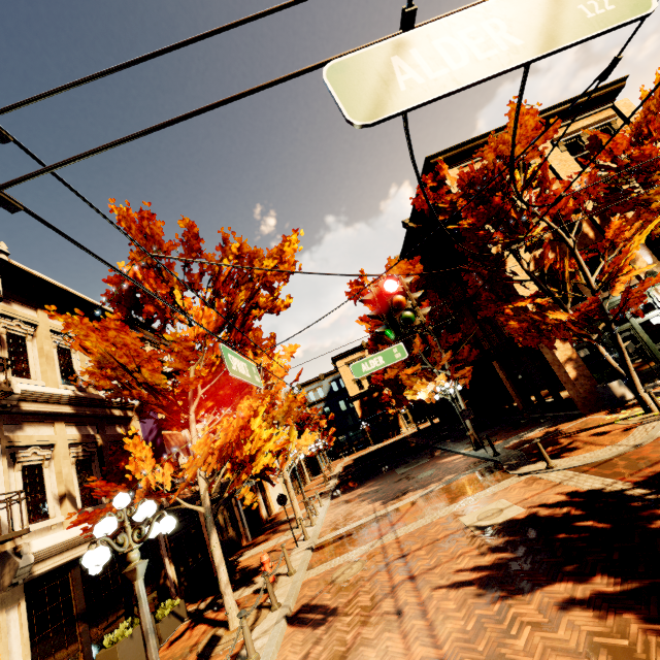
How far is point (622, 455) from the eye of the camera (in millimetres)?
8578

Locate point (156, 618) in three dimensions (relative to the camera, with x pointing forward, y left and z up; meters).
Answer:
(9.30, 4.90, -8.13)

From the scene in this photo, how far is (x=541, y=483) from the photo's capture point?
909 cm

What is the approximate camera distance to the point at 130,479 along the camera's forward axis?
7363 millimetres

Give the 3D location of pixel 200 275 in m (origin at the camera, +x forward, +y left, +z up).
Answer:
(9.95, 3.90, 1.63)

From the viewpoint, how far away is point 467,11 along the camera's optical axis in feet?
5.87

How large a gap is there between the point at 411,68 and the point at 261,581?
44.0 ft

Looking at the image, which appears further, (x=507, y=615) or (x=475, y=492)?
(x=475, y=492)

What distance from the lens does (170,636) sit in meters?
9.52

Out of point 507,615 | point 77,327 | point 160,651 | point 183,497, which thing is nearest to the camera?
point 507,615

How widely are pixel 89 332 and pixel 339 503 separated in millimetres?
15691

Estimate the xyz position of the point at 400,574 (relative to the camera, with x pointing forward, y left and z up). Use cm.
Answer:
(748, -160, -555)

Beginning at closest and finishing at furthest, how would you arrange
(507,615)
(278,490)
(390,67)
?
(390,67)
(507,615)
(278,490)

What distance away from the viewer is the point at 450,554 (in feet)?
24.3

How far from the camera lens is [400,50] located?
1744 millimetres

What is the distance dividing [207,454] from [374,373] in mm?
41237

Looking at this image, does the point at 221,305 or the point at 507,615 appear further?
the point at 221,305

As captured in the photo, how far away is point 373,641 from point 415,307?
18.7 ft

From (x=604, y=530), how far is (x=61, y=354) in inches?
583

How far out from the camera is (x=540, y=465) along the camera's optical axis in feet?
33.9

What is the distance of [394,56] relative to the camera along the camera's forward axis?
173 cm

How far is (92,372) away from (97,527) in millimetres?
4582
